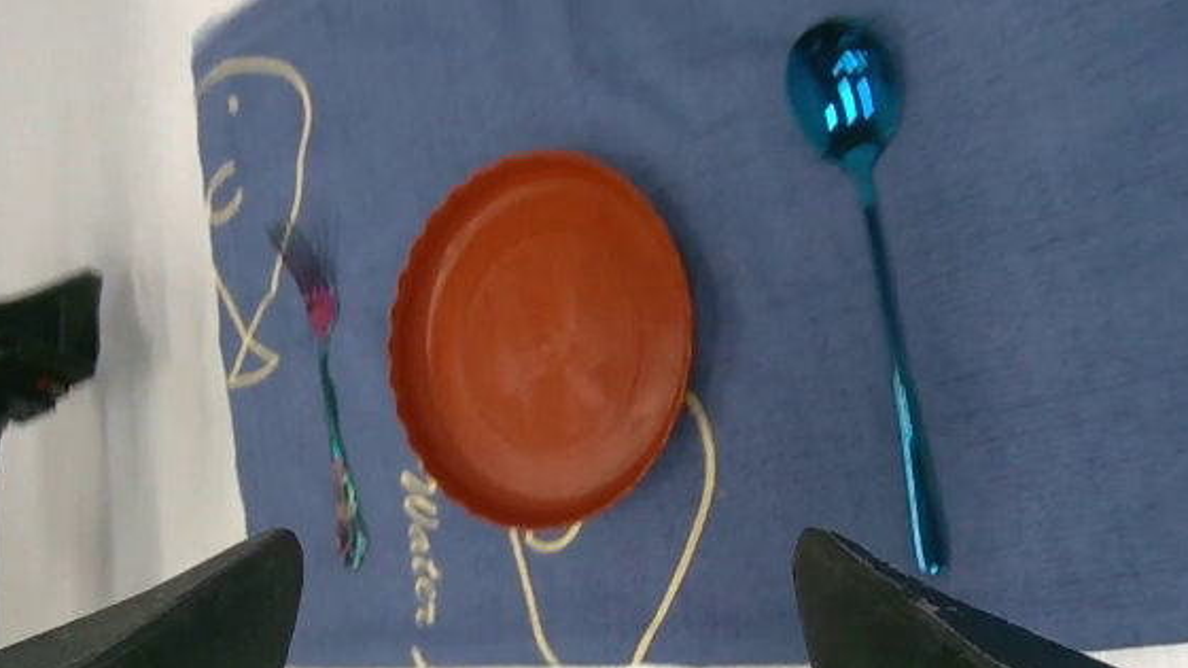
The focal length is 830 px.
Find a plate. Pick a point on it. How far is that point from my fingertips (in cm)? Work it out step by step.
Where the fingertips would meet: pixel (545, 542), depth ≈ 14.9 cm
Plate: pixel (542, 340), depth ≈ 40.2 cm
Ahead = object depth - fingertip depth = 40.2 - 14.9 = 25.3 cm
Right of the fingertips ≈ -0.8 cm
Down from the fingertips ≈ -6.3 cm
Total distance = √(ahead² + right² + down²) = √(25.3² + (-0.8)² + (-6.3)²) = 26.1 cm
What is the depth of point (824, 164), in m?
0.328
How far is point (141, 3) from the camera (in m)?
0.603
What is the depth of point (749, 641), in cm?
34.4
